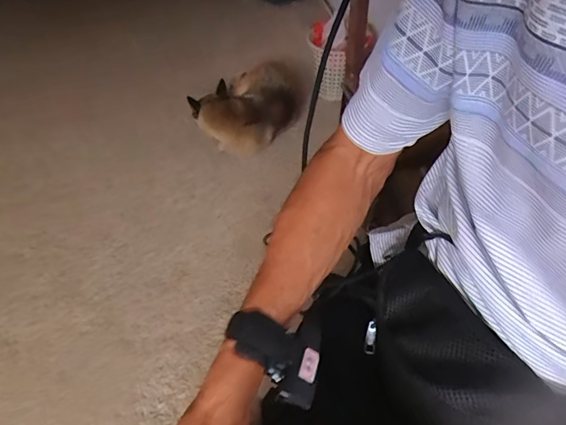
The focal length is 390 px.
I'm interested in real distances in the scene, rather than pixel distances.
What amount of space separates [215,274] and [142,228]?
0.32 m

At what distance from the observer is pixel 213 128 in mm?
1348

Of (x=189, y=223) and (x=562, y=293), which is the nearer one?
(x=562, y=293)

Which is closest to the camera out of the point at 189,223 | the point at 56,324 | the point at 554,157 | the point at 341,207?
the point at 554,157

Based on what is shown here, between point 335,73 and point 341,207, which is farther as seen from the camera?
point 335,73

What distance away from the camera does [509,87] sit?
24.1cm

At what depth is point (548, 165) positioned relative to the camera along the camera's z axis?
23.0 centimetres

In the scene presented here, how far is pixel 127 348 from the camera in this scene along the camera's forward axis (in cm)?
99.9

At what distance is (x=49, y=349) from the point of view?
1009mm

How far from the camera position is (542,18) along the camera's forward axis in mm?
201

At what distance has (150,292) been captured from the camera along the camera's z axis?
1109mm

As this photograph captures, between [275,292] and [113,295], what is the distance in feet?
3.05

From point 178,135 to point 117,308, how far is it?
2.705ft

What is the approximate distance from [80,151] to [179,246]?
596mm

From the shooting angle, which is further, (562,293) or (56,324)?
(56,324)

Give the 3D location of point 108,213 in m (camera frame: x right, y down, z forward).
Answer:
(-0.611, 0.003, 1.350)

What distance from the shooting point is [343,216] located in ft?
1.16

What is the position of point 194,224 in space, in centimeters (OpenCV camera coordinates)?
(-28.6, 3.9, 124.6)

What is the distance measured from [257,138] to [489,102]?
1.18m

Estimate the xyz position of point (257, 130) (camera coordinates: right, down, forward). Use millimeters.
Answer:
(-93, -297, 1401)

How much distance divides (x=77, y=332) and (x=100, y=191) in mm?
543

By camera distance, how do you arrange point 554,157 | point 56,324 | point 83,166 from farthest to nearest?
point 83,166, point 56,324, point 554,157

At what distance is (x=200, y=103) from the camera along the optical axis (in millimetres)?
1380
